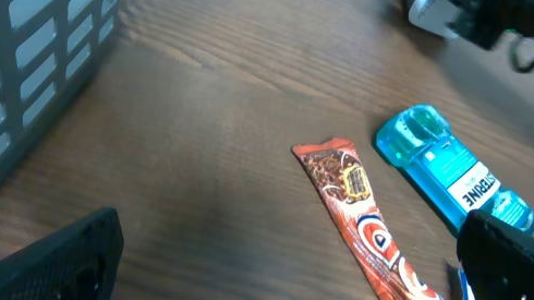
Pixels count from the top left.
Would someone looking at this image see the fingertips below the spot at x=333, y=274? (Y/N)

N.

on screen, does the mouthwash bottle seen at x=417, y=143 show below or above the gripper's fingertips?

In the picture, the mouthwash bottle seen at x=417, y=143 is above the gripper's fingertips.

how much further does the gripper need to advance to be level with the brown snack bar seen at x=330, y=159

15.2 cm ahead.

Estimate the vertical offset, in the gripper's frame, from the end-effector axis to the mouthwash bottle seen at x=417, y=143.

Move 8.4 cm down.

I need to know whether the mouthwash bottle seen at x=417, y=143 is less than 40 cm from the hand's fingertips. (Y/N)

Y

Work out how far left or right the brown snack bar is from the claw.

Just about 3.3 cm to the right.

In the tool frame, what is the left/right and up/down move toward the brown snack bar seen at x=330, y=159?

Go 3.3 cm to the right and 8.3 cm down.

